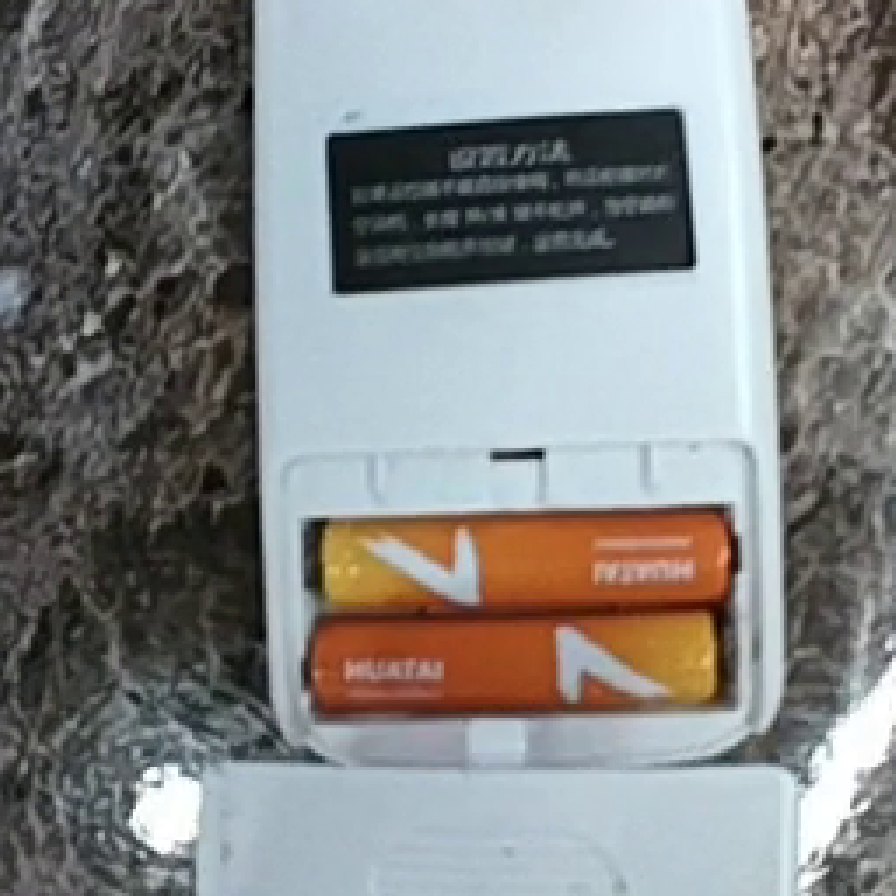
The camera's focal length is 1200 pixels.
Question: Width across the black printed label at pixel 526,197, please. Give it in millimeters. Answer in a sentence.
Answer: Side to side, the width of the black printed label at pixel 526,197 is about 16 millimeters.

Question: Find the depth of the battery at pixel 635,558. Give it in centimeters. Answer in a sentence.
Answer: The range from the camera to the battery at pixel 635,558 is 12.2 centimeters.

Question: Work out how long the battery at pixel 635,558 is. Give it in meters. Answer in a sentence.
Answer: The real-world length of the battery at pixel 635,558 comes to approximately 0.043 meters.

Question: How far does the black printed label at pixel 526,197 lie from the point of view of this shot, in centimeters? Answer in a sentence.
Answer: The estimated depth of the black printed label at pixel 526,197 from the camera is 12.0 centimeters.

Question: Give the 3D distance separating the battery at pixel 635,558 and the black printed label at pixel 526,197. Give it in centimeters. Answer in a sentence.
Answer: The actual distance between the battery at pixel 635,558 and the black printed label at pixel 526,197 is close to 3.8 centimeters.

